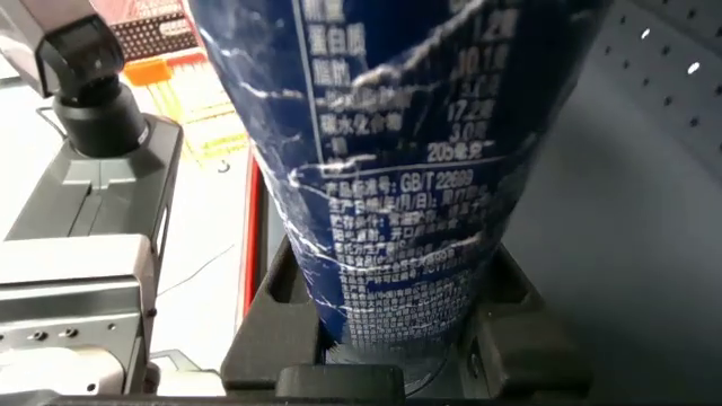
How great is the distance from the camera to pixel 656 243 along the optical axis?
0.694 feet

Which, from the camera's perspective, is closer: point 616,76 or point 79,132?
point 616,76

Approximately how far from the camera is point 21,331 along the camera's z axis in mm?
337

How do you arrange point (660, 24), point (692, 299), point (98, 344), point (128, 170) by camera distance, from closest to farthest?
point (692, 299) < point (660, 24) < point (98, 344) < point (128, 170)

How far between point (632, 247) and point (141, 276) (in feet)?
1.37

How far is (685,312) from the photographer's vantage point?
18.6 cm

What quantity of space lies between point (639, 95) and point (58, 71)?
0.52 m

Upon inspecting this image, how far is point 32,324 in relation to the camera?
344mm

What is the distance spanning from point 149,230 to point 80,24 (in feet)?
0.71

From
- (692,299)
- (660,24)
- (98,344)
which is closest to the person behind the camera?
(692,299)

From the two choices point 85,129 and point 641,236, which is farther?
point 85,129

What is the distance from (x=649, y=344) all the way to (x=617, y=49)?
0.23 m

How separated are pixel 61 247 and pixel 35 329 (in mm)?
82

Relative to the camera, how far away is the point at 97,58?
14.72 inches

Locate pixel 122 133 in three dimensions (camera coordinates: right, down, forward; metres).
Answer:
(-0.285, -0.082, 0.437)

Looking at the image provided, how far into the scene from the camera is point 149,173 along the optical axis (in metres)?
0.46

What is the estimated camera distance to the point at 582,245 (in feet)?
0.71

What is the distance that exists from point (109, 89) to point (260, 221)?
12.22 inches

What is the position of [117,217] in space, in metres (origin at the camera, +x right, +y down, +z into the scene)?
(-0.276, 0.017, 0.416)

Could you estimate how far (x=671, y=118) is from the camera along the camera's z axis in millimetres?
250

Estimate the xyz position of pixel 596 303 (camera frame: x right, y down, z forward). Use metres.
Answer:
(0.126, 0.054, 0.194)

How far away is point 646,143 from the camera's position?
257 millimetres

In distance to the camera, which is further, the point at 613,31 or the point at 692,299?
the point at 613,31
